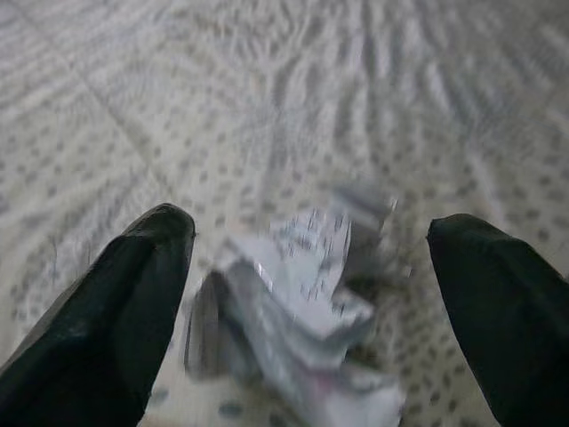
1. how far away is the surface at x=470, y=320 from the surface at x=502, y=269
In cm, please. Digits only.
1.7
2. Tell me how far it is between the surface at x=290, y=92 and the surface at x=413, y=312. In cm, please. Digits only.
20.3
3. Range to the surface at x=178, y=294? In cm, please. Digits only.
9.2
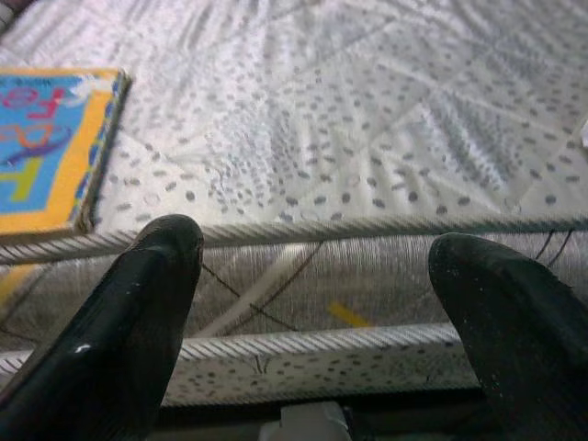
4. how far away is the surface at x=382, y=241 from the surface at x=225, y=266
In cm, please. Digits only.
8.7
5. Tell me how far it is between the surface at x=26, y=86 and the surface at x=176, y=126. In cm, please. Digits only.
12.9
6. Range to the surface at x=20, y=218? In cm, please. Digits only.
20.1
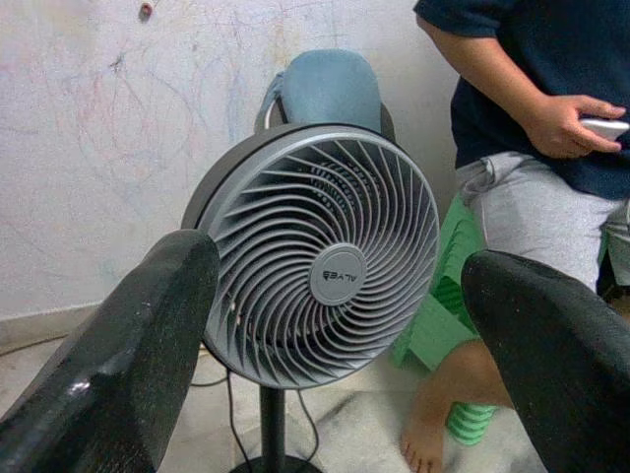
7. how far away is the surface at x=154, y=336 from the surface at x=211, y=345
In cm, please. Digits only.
29.8
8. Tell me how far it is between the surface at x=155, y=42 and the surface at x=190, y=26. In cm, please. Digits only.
9.0
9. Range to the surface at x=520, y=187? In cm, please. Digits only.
67.6
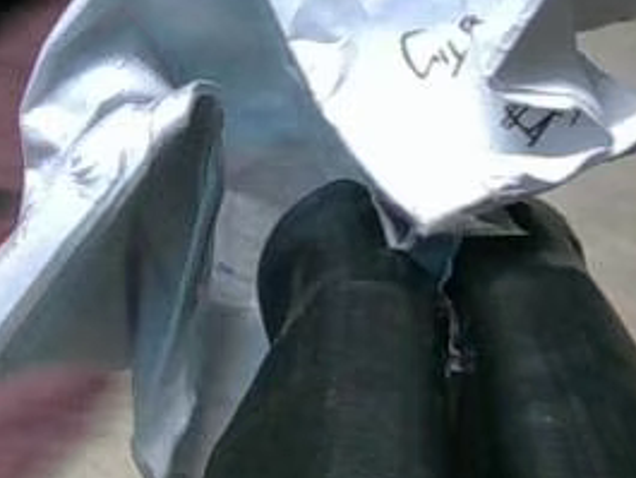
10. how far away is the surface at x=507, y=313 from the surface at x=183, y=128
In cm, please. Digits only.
4.9
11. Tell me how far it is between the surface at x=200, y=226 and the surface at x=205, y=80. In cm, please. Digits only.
1.7
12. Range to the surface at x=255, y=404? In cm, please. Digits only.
6.8
